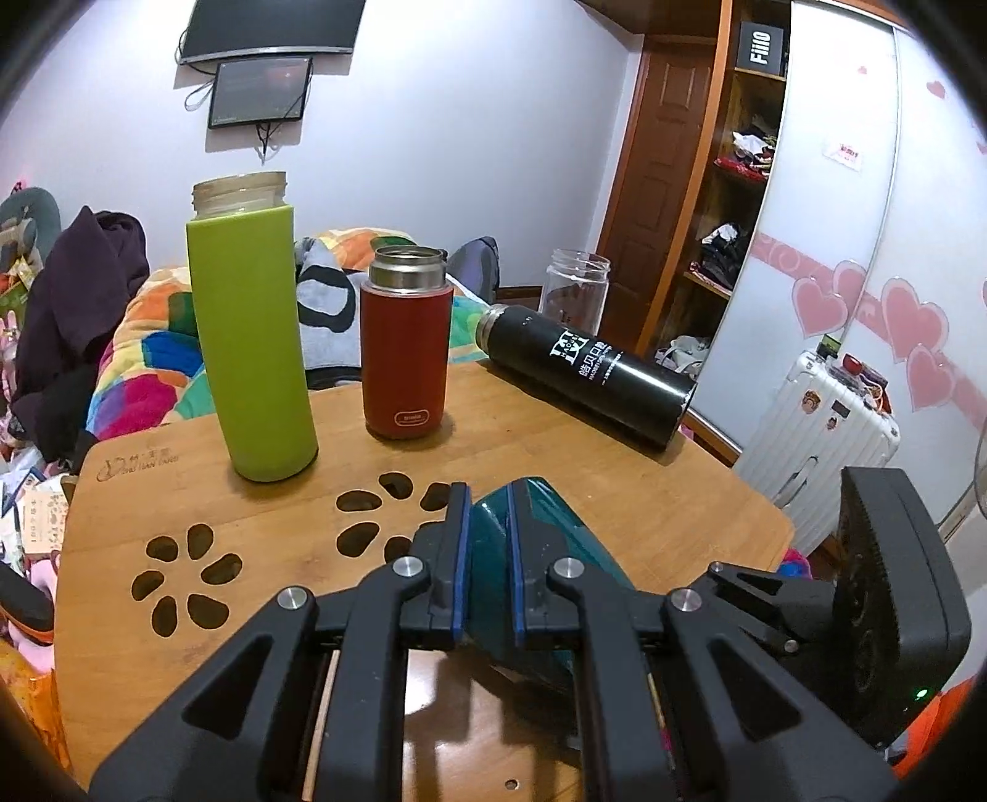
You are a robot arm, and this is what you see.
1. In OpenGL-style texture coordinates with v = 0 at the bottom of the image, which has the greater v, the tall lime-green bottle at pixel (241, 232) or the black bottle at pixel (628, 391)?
the tall lime-green bottle
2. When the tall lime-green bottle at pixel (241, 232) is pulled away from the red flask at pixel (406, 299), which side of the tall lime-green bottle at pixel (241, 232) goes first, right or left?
left
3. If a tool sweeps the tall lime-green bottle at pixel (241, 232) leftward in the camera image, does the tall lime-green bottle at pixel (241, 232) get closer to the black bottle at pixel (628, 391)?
no
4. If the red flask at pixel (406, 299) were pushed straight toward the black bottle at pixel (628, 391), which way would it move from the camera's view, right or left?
right
